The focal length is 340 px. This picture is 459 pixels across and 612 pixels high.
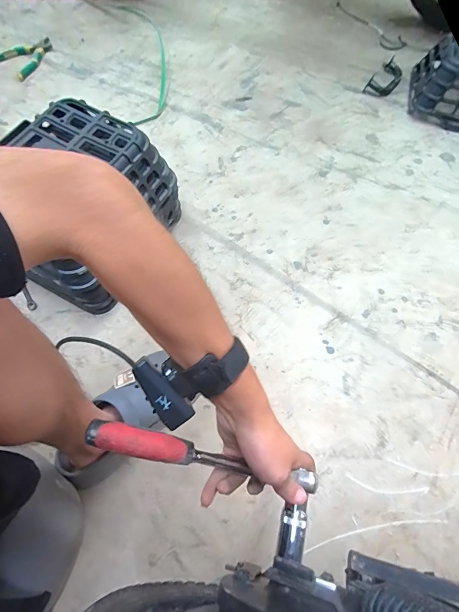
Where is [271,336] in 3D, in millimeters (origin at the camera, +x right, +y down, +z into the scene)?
(82, 60, 663)

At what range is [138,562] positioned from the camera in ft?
1.665

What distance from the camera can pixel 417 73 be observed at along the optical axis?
970 mm

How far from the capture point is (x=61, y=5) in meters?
1.070

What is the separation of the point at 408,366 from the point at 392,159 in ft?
1.775

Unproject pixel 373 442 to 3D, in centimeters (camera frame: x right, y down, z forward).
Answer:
(24.7, 23.3, 58.0)

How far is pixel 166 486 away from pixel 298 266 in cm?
48.9

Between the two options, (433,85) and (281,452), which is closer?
(281,452)

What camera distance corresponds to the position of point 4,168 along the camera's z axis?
19.2cm

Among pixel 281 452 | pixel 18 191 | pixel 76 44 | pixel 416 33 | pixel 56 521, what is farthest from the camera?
pixel 416 33

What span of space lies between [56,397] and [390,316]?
0.603m

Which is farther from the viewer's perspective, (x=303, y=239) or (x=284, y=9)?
(x=284, y=9)

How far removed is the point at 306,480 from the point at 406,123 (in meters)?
0.969

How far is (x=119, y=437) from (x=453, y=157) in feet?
3.308

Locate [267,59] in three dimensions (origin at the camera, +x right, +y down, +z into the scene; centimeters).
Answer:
(11.6, -75.2, 103.7)

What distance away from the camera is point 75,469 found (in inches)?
20.71

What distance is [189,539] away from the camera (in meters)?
0.520

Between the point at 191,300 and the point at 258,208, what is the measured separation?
1.969 feet

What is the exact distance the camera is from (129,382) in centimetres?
55.1

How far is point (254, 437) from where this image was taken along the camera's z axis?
312 millimetres

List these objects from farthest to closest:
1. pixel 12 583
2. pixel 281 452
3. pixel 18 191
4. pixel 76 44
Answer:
pixel 76 44
pixel 12 583
pixel 281 452
pixel 18 191

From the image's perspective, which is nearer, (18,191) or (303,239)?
(18,191)

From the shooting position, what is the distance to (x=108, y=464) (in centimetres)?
53.6
